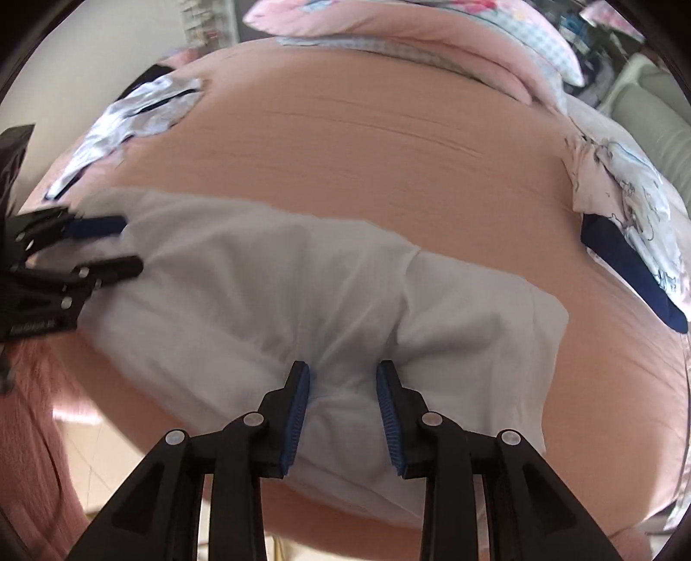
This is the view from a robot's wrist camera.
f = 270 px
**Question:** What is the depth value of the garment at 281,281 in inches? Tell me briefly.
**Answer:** Somewhere near 5 in.

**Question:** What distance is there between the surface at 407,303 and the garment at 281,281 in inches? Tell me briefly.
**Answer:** 2 in or so.

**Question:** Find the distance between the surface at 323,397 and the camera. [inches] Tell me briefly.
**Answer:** Depth: 4 in.

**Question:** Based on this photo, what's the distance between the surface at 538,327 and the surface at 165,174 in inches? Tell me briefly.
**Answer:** approx 14 in

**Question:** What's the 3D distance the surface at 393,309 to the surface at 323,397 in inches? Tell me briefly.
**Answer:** roughly 2 in

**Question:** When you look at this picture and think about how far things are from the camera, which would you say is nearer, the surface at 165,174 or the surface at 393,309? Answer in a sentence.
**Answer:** I'd say the surface at 393,309.

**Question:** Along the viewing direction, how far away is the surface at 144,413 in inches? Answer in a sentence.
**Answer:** The camera is 5 in from the surface at 144,413.

